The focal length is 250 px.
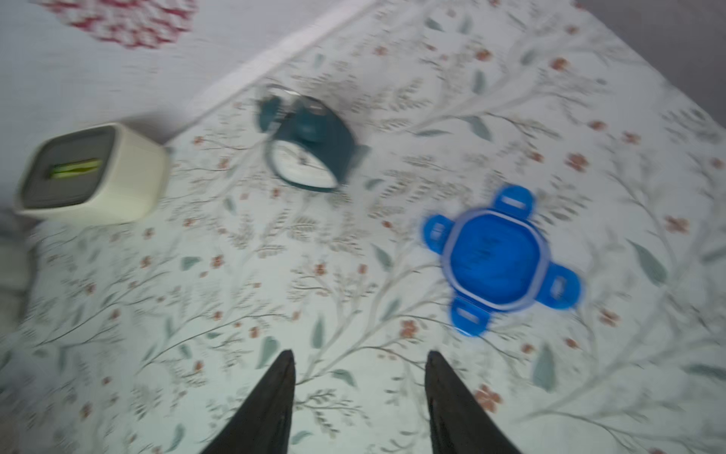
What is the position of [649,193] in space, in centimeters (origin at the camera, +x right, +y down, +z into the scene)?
(24.2, -2.2, 21.1)

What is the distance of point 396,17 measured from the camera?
0.350 metres

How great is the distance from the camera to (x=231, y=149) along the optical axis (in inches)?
14.73

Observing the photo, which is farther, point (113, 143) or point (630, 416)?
point (113, 143)

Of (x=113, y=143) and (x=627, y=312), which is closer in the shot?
(x=627, y=312)

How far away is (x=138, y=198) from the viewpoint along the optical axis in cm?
35.6

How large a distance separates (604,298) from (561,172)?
4.16 inches

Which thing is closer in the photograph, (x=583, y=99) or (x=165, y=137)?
(x=583, y=99)

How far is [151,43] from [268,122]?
0.262 metres

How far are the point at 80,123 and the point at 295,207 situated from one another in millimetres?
386

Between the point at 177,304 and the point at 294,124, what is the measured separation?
268 millimetres

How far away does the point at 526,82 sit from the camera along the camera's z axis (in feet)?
0.885

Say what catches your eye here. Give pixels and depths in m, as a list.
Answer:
- blue lid (494, 259): 0.232 m

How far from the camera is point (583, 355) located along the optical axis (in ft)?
0.641

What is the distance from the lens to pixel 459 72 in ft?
0.971

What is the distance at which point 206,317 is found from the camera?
1.002 ft

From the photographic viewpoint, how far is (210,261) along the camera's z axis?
0.327 metres

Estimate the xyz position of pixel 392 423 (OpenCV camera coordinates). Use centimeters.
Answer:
(2.8, 16.3, 22.0)
